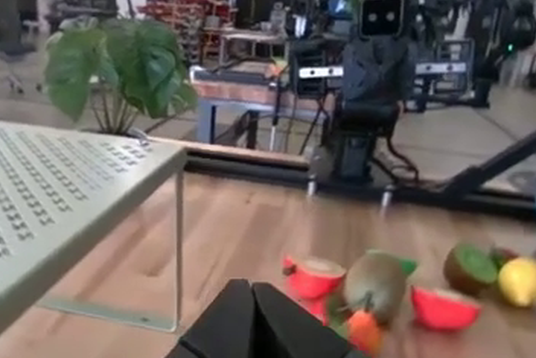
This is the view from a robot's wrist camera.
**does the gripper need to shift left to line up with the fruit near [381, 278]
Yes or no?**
No

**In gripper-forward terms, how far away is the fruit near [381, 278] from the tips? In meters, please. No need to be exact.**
0.31 meters

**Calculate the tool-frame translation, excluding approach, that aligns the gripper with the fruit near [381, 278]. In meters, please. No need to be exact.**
0.15 meters right, 0.14 meters down

